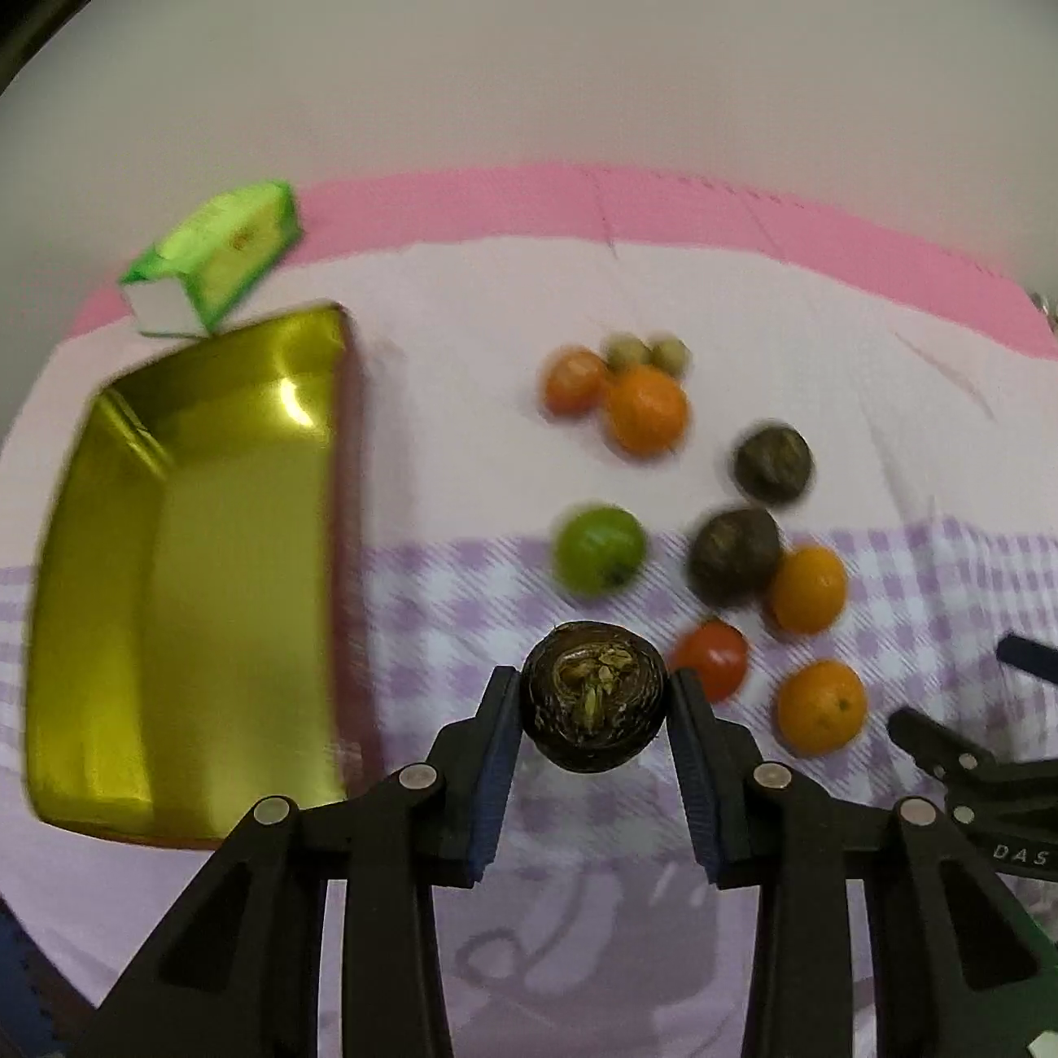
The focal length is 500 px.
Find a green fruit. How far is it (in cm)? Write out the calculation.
Position in the image: (601, 545)
Edges: (553, 550), (645, 550)
Span in the image = 645 - 553 = 92 px
Physical span ≈ 3.4 cm
Distance from the camera = focal length × physical span / span in the image = 500 × 3.4 / 92 = 18.5 cm
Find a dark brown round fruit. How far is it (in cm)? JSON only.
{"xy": [592, 703], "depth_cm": 10.9}
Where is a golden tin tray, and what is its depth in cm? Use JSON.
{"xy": [198, 677], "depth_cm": 16.7}
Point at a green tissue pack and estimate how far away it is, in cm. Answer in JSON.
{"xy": [225, 244], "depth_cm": 22.8}
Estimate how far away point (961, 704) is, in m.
0.205
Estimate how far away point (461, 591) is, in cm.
20.2
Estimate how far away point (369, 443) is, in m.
0.228
